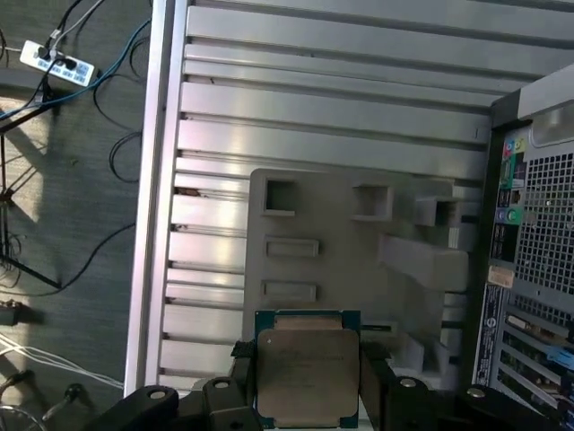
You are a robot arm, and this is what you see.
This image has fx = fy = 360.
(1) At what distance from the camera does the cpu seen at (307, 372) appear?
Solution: 14.0cm, roughly.
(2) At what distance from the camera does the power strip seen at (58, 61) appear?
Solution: 112.6cm, roughly.
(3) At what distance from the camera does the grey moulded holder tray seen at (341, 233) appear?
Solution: 37.7cm, roughly.
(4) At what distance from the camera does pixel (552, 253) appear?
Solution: 29.2cm, roughly.
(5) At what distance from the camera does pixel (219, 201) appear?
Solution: 37.8cm, roughly.
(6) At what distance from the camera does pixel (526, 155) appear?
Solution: 32.9cm, roughly.
